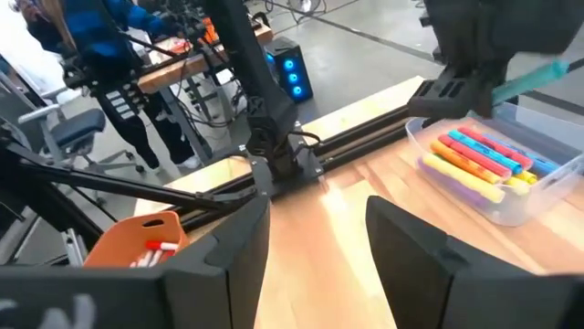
How far is the surface at (199, 228) located from the surface at (301, 163)?
Approximately 23.3 cm.

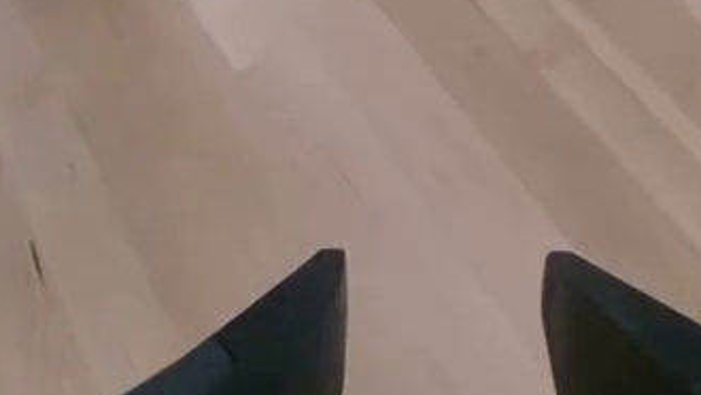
How far is the surface at (602, 275) located from the surface at (9, 79)?
Approximately 42.9 cm.

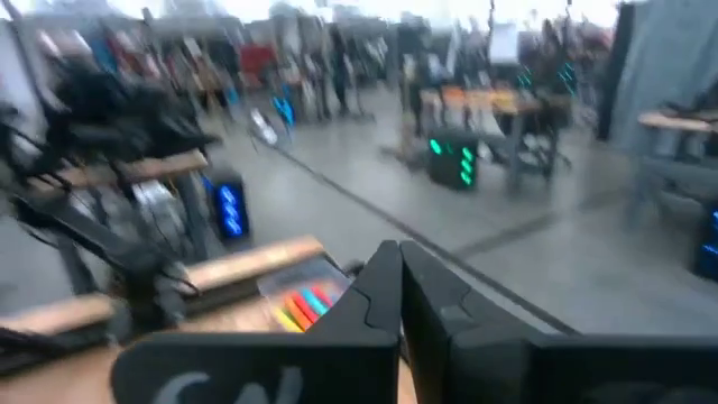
How far is the surface at (103, 320) located from the surface at (466, 45)?
Approximately 393.3 cm.

